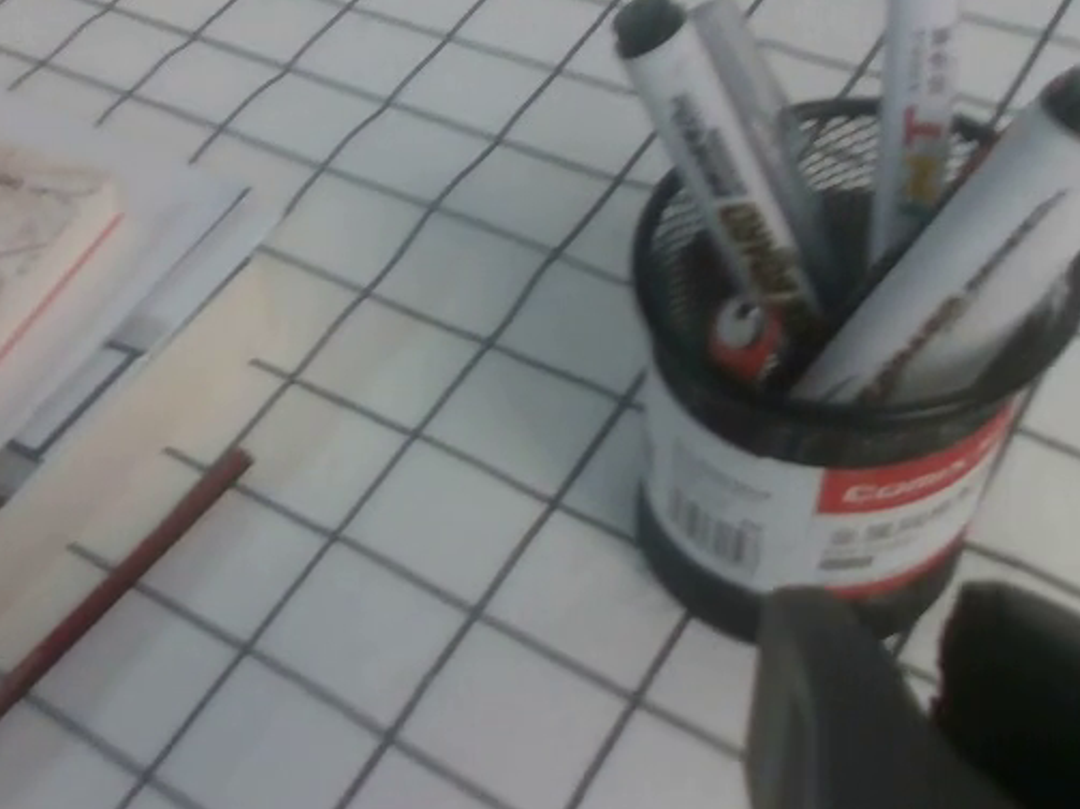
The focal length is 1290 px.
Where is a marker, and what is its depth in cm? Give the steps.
Position in the image: (1010, 230)
Endpoints: (934, 222), (1035, 308)
Apparent span = sqrt((1035 - 934)^2 + (308 - 222)^2) = 133 px
Real span: about 2.7 cm
Depth = focal length * real span / apparent span = 1290 * 2.7 / 133 = 26.2 cm
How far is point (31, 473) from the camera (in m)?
0.346
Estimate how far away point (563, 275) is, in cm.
41.1
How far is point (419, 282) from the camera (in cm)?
41.9
